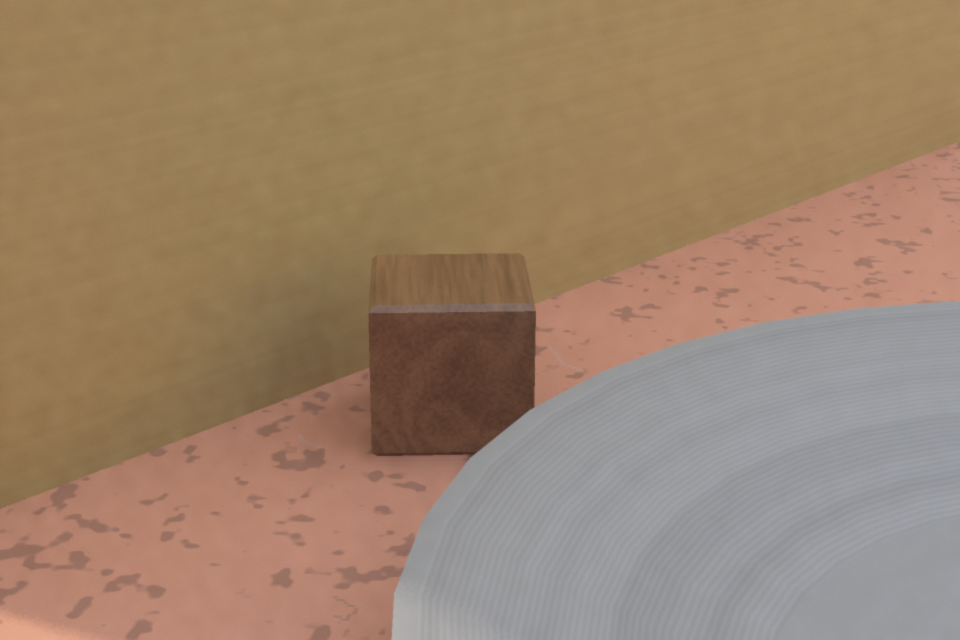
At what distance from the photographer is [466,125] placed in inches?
12.93

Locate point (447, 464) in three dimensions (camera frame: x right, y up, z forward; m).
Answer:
(-0.006, -0.026, 0.284)

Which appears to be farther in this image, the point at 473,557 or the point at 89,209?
the point at 89,209

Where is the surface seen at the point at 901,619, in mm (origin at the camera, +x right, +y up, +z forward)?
(62, -44, 228)

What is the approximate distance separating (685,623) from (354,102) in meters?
0.131

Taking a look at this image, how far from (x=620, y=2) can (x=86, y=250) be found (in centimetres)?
14.6

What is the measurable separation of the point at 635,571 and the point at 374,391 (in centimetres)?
7.3

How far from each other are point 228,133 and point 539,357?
86 mm

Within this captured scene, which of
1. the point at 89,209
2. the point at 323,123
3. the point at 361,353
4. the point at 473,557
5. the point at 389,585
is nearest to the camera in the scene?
the point at 473,557

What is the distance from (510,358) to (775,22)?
166mm

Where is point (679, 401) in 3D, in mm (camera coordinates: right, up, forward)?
(34, -14, 265)

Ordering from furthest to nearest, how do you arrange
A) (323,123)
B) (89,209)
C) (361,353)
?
1. (361,353)
2. (323,123)
3. (89,209)

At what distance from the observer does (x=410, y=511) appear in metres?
0.267

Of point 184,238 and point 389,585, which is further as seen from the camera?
point 184,238

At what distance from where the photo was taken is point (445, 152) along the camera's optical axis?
0.326 meters

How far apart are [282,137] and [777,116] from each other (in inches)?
6.74

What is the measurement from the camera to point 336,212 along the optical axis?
1.009 ft

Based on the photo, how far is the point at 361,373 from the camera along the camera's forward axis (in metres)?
0.323

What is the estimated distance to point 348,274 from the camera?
0.314m

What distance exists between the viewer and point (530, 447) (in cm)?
24.3

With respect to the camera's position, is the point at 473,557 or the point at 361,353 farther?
the point at 361,353

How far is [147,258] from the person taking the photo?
0.277m

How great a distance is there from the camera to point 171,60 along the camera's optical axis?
0.885 feet
